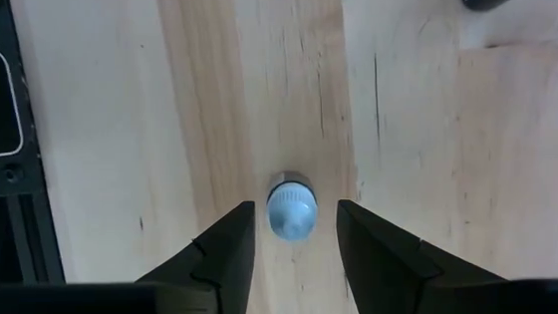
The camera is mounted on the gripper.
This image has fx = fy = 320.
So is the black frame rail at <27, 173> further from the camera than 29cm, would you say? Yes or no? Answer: No
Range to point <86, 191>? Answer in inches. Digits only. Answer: 5.6
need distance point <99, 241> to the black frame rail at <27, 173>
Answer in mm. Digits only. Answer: 43
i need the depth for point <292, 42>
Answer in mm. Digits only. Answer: 133
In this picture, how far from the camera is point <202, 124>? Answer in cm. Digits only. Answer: 13.8
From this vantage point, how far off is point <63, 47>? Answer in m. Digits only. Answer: 0.135
